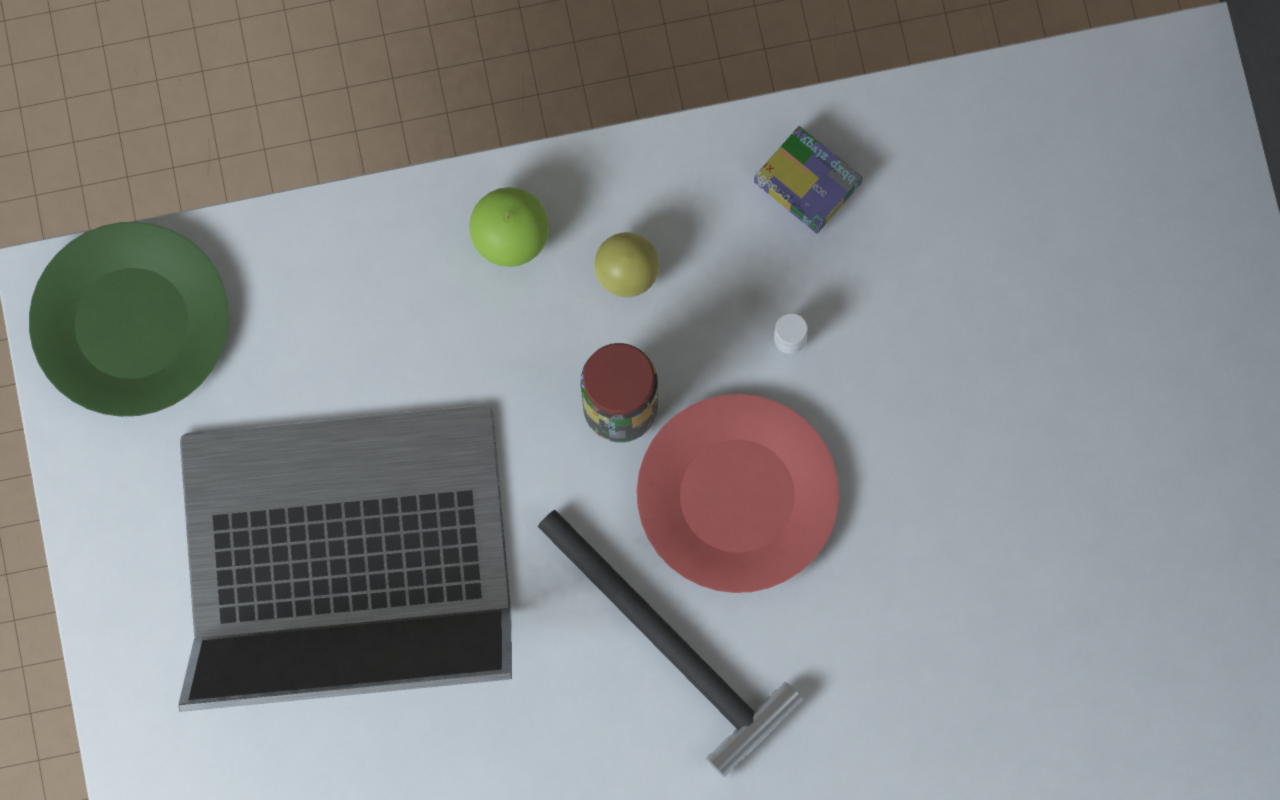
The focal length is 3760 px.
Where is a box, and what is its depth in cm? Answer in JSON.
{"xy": [808, 179], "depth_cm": 384.1}
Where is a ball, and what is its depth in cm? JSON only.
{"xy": [626, 264], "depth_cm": 378.4}
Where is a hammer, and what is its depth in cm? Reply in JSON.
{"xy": [678, 651], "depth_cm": 374.2}
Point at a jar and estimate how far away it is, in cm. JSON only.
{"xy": [619, 392], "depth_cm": 368.0}
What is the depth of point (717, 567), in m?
3.774
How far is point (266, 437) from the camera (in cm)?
380.5
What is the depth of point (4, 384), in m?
4.543
